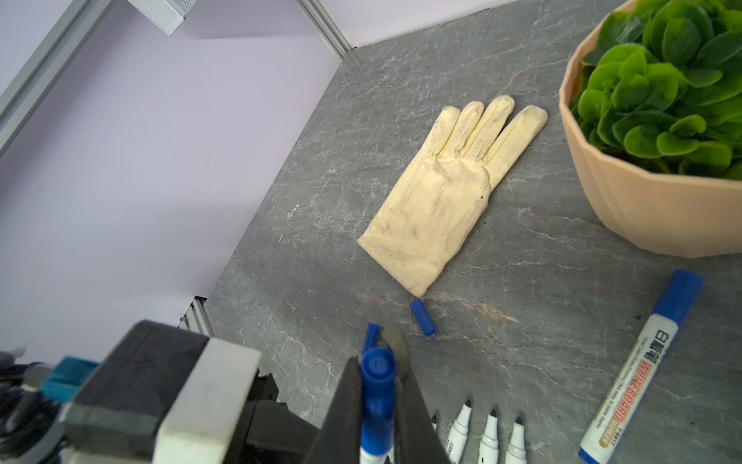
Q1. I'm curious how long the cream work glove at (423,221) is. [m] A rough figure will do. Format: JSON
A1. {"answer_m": 0.25}

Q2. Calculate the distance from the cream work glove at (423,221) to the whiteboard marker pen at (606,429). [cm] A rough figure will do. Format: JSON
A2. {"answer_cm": 22}

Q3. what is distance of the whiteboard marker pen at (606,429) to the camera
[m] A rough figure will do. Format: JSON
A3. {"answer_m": 0.17}

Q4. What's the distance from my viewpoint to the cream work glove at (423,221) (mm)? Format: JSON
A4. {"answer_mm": 323}

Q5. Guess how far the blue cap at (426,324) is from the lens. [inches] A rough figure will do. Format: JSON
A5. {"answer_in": 10}

